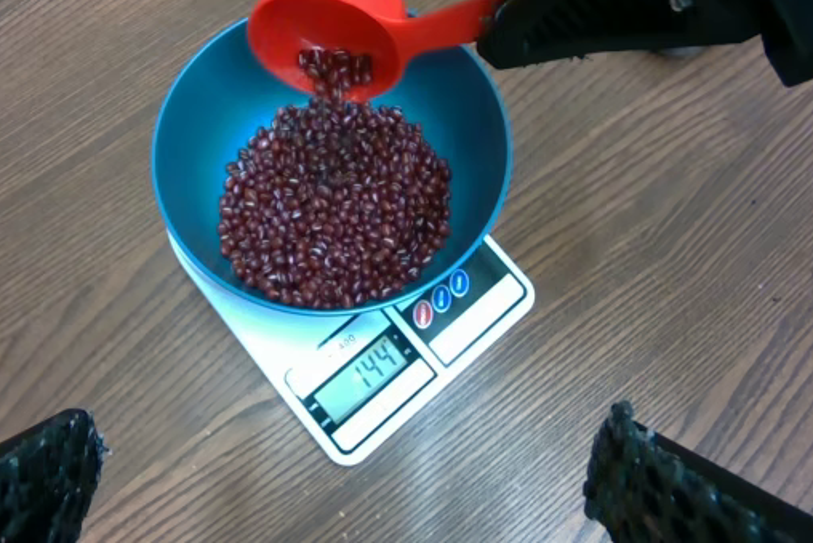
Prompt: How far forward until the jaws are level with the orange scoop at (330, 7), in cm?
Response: 14 centimeters or so.

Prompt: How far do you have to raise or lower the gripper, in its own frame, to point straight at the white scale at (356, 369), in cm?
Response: Move the gripper 11 centimeters down.

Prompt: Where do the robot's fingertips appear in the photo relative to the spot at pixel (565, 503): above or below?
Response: In the photo, the robot's fingertips are above the spot at pixel (565, 503).

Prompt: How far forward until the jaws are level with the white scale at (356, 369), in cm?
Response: 16 centimeters or so.

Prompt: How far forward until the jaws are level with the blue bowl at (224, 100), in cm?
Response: 23 centimeters or so.

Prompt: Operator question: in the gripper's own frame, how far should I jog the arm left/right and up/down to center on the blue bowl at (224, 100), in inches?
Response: It's 3 inches to the left and 1 inch up in the gripper's frame.

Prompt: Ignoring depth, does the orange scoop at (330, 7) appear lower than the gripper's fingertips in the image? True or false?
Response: False.

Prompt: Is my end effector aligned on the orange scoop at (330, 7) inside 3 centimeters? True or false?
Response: False

